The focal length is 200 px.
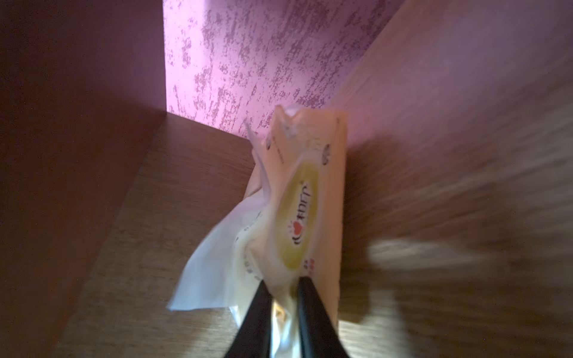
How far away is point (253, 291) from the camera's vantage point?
0.300ft

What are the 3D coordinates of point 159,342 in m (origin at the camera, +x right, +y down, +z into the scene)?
(-0.081, 0.102, 0.131)

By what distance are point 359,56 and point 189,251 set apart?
0.33 meters

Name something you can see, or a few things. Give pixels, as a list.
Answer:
- cream pack (310,192)

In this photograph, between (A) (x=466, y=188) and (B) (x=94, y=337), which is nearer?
(A) (x=466, y=188)

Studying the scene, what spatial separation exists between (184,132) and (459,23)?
0.703 ft

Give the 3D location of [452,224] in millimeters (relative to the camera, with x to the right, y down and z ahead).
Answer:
(62, 17, 74)

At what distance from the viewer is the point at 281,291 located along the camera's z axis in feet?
0.27

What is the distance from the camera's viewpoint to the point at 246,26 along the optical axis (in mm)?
282

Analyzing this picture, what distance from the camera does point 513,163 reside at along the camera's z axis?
6.2 centimetres

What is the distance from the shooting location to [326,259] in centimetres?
9.5

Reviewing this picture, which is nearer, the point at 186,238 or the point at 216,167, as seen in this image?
the point at 186,238

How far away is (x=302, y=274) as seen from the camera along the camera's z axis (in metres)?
0.09

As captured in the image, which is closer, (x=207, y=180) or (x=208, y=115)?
(x=207, y=180)

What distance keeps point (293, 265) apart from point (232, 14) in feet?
1.01

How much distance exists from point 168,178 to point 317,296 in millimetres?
158

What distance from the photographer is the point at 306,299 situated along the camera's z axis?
0.08 meters

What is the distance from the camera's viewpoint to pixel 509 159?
2.47 inches
